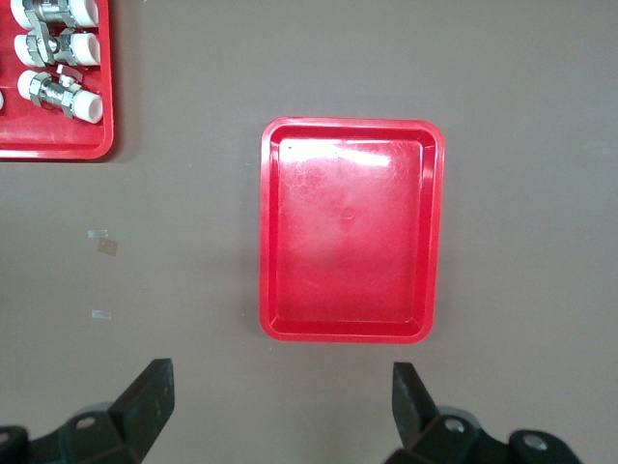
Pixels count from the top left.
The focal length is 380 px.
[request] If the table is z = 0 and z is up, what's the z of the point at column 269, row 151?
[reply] 35 millimetres
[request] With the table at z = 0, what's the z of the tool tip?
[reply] 419 millimetres
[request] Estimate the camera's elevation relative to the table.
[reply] 575 millimetres
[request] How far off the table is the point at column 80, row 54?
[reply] 46 millimetres
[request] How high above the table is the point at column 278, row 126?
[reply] 38 millimetres
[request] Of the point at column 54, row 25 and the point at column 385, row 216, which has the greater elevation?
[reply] the point at column 54, row 25
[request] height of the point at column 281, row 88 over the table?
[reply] 0 millimetres
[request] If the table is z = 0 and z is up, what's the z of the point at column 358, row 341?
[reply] 28 millimetres
